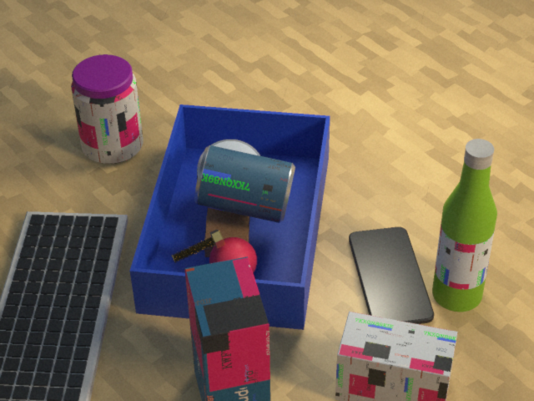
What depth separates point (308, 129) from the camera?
1.487 meters

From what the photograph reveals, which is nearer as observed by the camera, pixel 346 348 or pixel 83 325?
pixel 346 348

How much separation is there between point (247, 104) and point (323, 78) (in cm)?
12.5

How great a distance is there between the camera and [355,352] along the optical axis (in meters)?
1.186

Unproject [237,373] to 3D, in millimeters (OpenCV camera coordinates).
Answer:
(-30, 175, 1138)

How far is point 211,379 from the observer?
1.135m

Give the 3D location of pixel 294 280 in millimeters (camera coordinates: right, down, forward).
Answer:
(33, 97, 1364)

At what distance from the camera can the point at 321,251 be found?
140.2 centimetres

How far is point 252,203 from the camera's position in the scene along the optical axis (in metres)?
1.329

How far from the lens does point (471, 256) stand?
1262 mm

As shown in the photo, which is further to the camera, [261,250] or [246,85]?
[246,85]

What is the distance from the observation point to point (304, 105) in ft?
5.271

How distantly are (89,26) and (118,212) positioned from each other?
42.1 cm

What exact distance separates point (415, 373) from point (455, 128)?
1.624 ft

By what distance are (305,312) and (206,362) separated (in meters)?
0.233

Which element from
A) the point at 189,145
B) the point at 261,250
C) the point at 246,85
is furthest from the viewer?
the point at 246,85

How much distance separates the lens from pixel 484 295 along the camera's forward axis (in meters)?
1.347

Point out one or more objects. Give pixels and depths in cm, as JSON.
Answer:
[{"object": "phone", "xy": [390, 275], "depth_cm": 136.1}, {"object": "box", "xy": [393, 360], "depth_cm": 117.8}]
